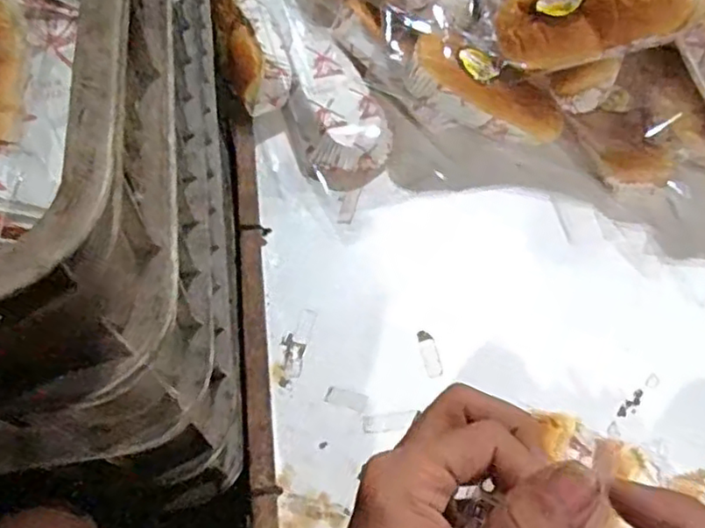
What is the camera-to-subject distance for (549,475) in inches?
8.37

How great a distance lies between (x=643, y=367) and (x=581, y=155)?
0.639ft

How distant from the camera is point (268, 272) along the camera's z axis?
0.53m

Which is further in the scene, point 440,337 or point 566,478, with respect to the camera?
point 440,337

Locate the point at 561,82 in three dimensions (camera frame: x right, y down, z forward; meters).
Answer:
(0.180, -0.156, 0.548)

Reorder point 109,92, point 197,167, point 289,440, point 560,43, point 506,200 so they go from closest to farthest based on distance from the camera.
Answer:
point 109,92, point 197,167, point 289,440, point 560,43, point 506,200

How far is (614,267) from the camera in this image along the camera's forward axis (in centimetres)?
54.1

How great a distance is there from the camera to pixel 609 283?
0.53 metres

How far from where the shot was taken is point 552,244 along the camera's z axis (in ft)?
1.81

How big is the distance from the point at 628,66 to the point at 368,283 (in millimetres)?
300

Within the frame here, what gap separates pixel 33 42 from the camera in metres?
0.24

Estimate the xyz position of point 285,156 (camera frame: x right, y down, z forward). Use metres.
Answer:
(-0.062, -0.099, 0.591)

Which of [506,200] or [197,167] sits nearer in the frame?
[197,167]

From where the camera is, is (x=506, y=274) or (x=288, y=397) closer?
(x=288, y=397)

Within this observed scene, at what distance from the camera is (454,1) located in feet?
1.89

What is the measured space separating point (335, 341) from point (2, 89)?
326mm

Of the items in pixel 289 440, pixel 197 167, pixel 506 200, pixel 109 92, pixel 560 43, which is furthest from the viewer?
pixel 506 200

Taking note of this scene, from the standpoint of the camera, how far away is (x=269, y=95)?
57.2 centimetres

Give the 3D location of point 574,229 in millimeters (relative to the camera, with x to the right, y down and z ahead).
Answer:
(193, -30, 558)

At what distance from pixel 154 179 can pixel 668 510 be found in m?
0.23

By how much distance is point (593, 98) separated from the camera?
0.55 m

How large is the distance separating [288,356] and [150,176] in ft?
0.80

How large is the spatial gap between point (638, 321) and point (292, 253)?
28.8 cm
